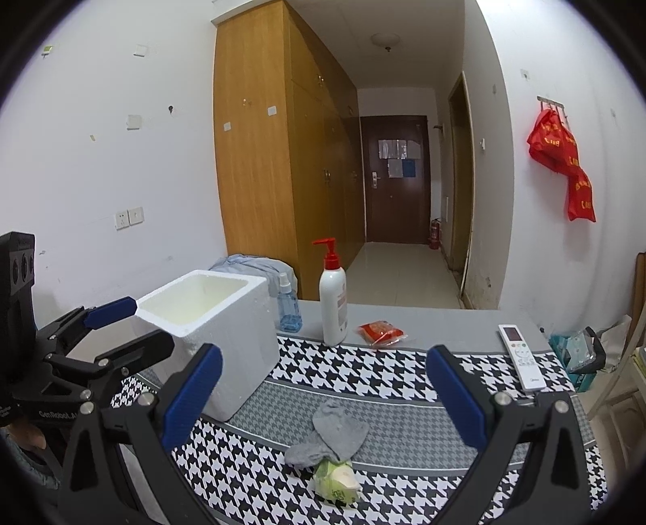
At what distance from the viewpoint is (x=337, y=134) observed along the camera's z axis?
7.407ft

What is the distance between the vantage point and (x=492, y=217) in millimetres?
1297

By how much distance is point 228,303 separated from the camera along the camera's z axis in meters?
0.302

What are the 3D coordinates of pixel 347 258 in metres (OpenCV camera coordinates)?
(0.288, -0.194, 2.896)

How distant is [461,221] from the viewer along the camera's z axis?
2.390 m

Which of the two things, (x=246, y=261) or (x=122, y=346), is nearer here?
(x=122, y=346)

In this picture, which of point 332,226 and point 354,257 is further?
point 354,257

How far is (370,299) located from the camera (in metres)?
2.181

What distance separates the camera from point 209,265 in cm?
158.9

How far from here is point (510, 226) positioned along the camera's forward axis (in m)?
1.015

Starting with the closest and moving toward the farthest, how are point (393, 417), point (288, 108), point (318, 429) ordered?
1. point (318, 429)
2. point (393, 417)
3. point (288, 108)

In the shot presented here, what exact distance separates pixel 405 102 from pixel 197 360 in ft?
13.467

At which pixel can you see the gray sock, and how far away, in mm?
(335,434), 250 mm

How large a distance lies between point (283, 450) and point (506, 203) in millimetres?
1469

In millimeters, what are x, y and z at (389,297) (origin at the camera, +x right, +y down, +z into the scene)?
(609, 204, 2210)

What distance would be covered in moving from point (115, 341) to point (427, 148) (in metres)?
4.095

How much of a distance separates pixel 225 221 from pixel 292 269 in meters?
0.630

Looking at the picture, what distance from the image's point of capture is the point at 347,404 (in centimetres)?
32.3
